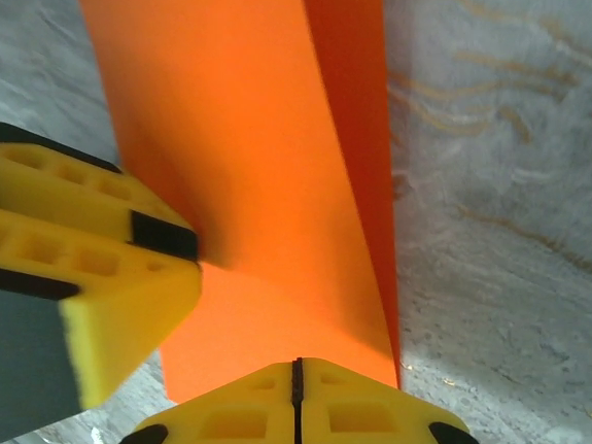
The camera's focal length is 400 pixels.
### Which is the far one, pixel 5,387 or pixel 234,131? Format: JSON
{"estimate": "pixel 234,131"}

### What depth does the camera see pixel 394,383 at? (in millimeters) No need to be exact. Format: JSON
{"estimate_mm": 106}

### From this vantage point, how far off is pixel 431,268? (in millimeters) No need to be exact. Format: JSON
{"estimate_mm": 95}

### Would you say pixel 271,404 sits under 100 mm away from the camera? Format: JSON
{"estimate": true}

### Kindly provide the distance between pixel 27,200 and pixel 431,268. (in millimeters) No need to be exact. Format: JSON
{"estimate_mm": 109}

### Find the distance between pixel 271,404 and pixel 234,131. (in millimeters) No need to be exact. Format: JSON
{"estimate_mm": 71}

